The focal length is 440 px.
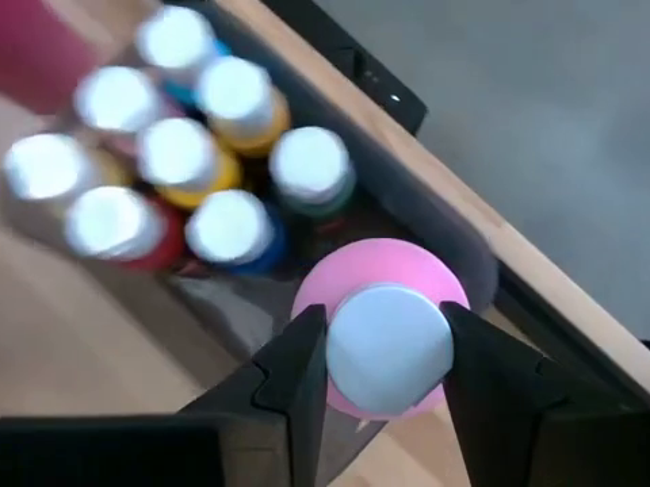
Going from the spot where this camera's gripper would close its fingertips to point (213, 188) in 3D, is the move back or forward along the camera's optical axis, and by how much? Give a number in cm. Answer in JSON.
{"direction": "forward", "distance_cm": 8.3}

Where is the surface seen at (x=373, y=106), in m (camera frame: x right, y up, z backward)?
(0.030, 0.085, -0.269)

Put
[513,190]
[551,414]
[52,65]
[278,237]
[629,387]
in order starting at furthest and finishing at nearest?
[513,190] > [52,65] > [629,387] > [278,237] > [551,414]

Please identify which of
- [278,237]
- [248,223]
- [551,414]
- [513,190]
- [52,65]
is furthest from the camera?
[513,190]

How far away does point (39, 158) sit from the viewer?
0.18 m

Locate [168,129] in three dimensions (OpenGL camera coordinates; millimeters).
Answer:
(-61, 45, -174)

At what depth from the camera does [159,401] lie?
26.3cm

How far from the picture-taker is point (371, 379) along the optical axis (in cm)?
9.0

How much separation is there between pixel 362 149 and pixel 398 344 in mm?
155

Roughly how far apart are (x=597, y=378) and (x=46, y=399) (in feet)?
1.06

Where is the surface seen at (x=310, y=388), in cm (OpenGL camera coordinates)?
(-0.2, -2.5, -7.6)

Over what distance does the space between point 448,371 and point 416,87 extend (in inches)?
47.40

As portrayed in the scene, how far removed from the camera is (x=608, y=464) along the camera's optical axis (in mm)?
44

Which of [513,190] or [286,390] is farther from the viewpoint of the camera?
[513,190]

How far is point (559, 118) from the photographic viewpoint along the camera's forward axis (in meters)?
1.14

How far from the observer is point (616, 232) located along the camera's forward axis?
1.09 metres

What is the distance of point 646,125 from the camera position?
3.697ft

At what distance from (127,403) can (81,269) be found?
8.7 cm

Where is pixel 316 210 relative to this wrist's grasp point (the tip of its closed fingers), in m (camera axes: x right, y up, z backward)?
(-0.019, 0.033, -0.082)

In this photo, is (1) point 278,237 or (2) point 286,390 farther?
(1) point 278,237

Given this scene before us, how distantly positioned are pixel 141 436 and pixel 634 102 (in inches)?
57.10

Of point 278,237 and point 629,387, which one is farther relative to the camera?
point 629,387

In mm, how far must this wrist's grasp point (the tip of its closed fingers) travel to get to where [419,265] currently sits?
16

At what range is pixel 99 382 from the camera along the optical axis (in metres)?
0.27

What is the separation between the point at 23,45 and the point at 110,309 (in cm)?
15.1

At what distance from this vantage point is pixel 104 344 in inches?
10.62

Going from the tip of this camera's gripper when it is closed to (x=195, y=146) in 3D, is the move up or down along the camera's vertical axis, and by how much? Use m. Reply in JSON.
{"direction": "up", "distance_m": 0.057}
